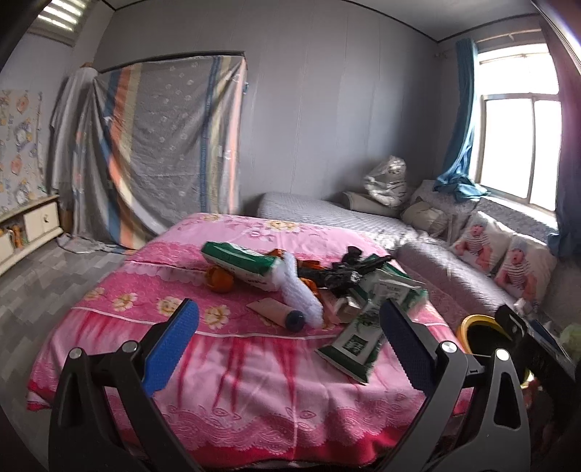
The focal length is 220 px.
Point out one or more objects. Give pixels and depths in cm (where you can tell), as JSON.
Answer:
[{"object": "glossy green-and-white wrapper", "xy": [239, 262], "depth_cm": 37.0}, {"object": "yellow-rimmed bin", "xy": [472, 326]}, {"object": "flat beige tube", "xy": [276, 312], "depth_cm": 32.0}, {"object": "flat green packet", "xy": [357, 343], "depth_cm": 25.6}, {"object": "pink floral cloth", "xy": [225, 366], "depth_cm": 22.4}, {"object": "orange fruit", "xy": [219, 280], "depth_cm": 37.3}]

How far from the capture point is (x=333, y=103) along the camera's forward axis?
1.86 m

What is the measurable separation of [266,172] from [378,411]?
80.01 inches

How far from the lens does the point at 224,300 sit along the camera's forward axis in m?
0.35

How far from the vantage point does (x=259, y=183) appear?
204.7 cm

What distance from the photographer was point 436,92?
184.7cm

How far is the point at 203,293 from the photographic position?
356 millimetres

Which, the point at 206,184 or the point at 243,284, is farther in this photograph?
the point at 206,184

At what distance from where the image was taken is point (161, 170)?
140.4cm

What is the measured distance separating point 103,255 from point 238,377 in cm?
182.4

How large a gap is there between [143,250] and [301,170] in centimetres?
179.8

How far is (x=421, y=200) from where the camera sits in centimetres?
188.5

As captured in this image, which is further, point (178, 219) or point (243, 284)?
point (178, 219)

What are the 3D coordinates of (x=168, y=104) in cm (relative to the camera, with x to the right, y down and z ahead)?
(-89.1, -96.6, 124.7)

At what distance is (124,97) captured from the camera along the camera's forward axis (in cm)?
113.7

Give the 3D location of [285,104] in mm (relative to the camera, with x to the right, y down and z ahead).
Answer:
(-36, -1217, 1815)

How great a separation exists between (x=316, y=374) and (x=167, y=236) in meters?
0.52
